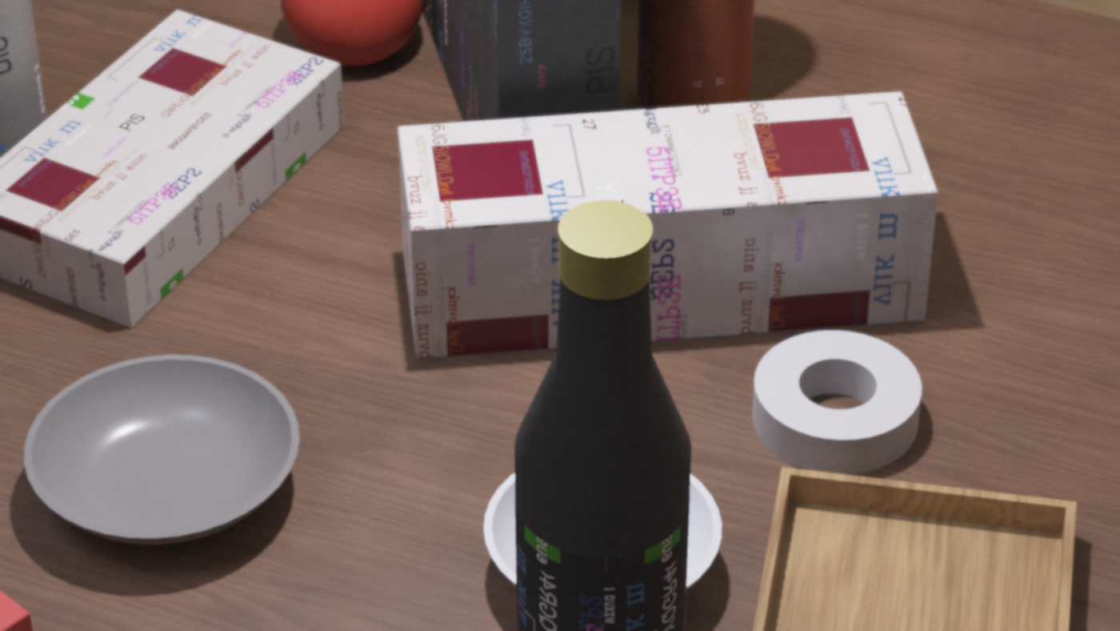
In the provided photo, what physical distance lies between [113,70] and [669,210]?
0.291 metres

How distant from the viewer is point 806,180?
48.33 inches

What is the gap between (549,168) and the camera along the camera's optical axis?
1234mm

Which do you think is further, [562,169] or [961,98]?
[961,98]

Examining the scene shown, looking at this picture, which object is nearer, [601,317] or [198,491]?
[601,317]

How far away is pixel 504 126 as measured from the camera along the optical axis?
1258mm

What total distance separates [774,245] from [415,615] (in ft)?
0.744

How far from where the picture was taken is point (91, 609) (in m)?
1.133

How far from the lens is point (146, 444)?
1.200m

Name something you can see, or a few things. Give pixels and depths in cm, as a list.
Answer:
- bottle (602,448): 96.9 cm
- box (159,163): 129.3 cm

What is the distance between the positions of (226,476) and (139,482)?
35 mm

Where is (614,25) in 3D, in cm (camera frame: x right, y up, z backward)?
(2.3, 12.4, -126.6)

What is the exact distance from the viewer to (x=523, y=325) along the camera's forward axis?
124.2 cm

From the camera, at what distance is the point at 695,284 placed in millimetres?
1239

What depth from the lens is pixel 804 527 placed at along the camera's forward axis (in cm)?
116.4

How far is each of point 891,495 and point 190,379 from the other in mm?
290

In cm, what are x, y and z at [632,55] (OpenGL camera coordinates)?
(3.5, 12.5, -142.2)

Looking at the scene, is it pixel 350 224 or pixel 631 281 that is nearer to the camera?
pixel 631 281
